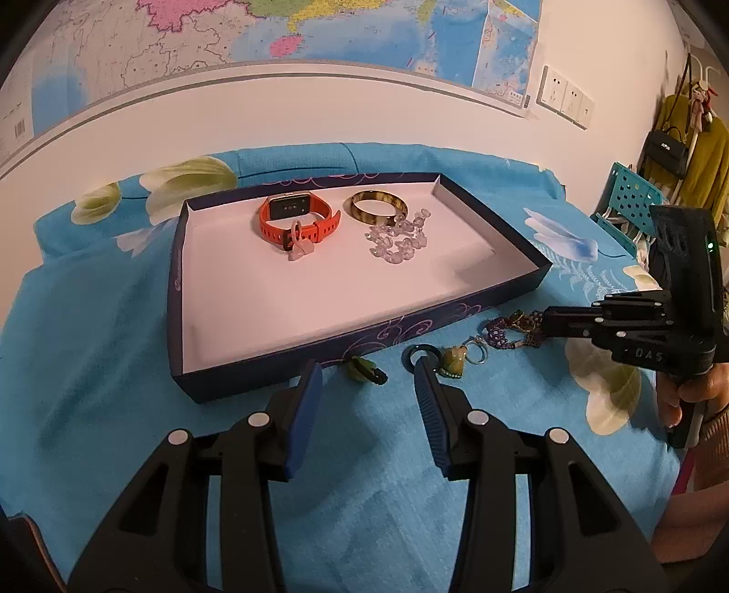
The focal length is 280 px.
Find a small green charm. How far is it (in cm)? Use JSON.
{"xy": [454, 357], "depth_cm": 16.0}
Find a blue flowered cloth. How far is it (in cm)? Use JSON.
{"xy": [370, 517], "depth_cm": 10.0}
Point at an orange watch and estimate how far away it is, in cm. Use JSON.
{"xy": [302, 202], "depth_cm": 25.0}
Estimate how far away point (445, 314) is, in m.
0.173
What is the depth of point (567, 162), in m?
0.518
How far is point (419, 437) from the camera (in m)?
0.133
